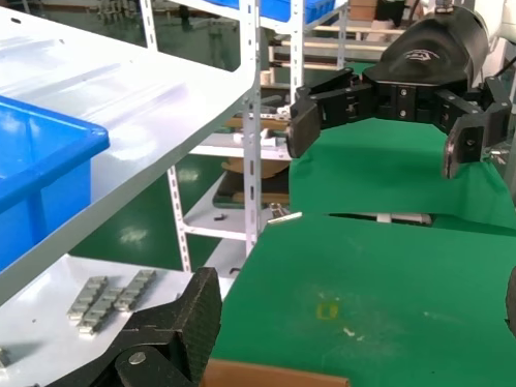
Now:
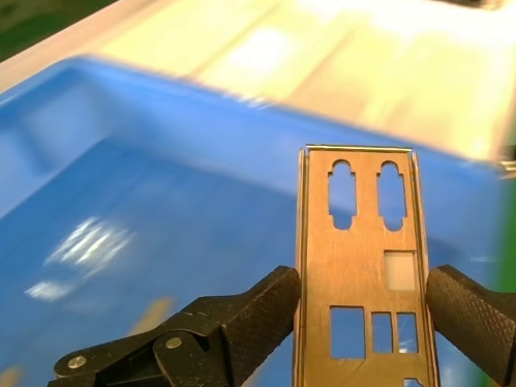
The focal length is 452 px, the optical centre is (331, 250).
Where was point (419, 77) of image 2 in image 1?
[134, 101]
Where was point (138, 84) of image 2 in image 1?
out of view
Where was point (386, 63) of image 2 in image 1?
[109, 90]
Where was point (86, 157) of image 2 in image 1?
out of view
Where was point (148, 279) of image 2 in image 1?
out of view
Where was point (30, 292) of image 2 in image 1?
out of view
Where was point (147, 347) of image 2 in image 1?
on the gripper
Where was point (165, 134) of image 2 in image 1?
out of view
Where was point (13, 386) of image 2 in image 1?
out of view
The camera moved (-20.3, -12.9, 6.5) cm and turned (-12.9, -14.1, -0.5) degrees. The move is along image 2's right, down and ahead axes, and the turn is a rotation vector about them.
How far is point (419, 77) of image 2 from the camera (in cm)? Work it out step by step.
In image 1: (134, 101)
Lens distortion: small
With the camera's turn undone = (134, 101) rotated by (12.9, 14.1, 0.5) degrees = (245, -8)
Disparity in x = 245 - 419 = -174 px
Pixels from centre = 245 - 331 = -86 px
Depth = (focal length × move right - pixels from centre × move ahead) / disparity = (452 × (-20.3) - (-86) × 6.5) / (-174) = (-9175.6 - (-559)) / (-174) = -8616.6 / (-174) = 49.5 cm
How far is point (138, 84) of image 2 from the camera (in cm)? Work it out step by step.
In image 1: out of view, so can't triangulate
Depth ≈ 34.0 cm
